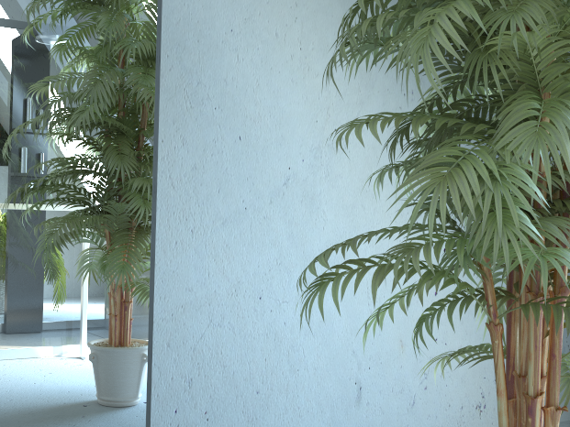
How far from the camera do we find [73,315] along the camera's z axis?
229cm

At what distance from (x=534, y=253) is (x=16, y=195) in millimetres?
1417

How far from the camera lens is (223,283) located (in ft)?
8.39

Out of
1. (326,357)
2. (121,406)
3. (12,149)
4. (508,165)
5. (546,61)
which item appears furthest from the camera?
(326,357)

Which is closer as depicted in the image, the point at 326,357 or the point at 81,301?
the point at 81,301

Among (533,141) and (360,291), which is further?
(360,291)

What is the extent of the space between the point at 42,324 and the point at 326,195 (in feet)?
3.46

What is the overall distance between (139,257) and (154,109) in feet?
1.47

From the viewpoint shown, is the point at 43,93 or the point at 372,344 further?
the point at 372,344

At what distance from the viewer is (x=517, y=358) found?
1812 millimetres

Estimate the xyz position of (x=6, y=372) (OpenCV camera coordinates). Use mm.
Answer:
(-761, 437, 2180)

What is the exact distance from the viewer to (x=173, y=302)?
2456 millimetres

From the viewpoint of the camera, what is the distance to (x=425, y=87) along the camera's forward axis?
3051 mm

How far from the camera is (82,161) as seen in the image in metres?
2.30

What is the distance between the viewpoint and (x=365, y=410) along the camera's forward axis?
2.90 m

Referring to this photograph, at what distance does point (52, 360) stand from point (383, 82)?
1.50m

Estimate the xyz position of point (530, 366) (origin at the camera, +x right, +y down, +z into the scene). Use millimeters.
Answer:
(505, 317, 1724)

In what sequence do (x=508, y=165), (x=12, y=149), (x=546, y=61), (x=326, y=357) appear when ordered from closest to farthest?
(x=508, y=165), (x=546, y=61), (x=12, y=149), (x=326, y=357)

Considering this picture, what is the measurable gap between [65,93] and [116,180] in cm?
29

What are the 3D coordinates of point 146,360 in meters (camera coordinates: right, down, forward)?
(-0.42, 0.44, 2.42)

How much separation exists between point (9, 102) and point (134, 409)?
97cm

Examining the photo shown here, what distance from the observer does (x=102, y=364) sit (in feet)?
7.68

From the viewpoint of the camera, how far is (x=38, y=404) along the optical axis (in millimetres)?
2231
